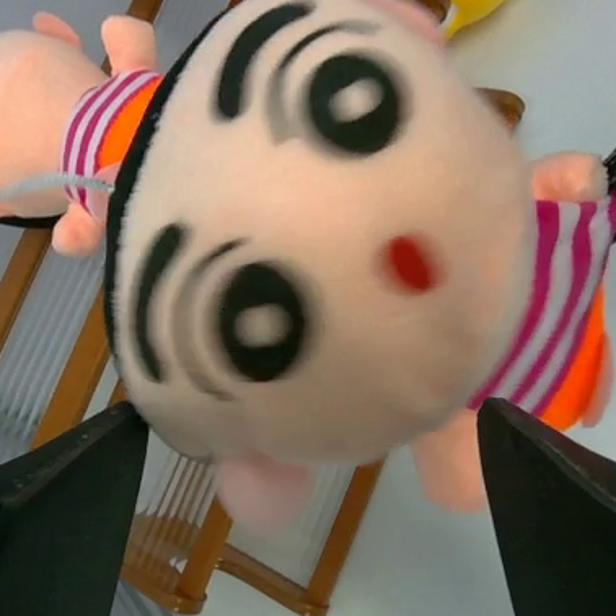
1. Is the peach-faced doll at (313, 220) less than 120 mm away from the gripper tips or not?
yes
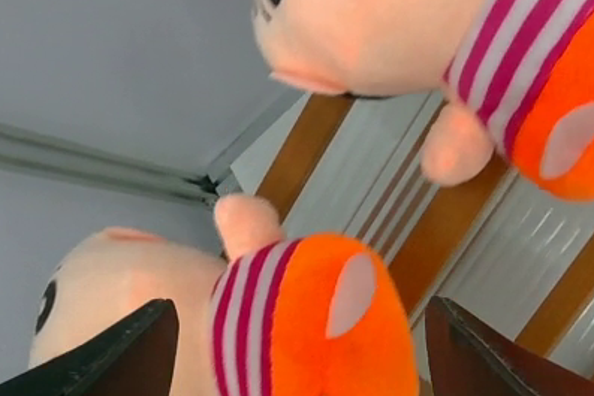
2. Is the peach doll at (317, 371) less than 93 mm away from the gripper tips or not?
yes
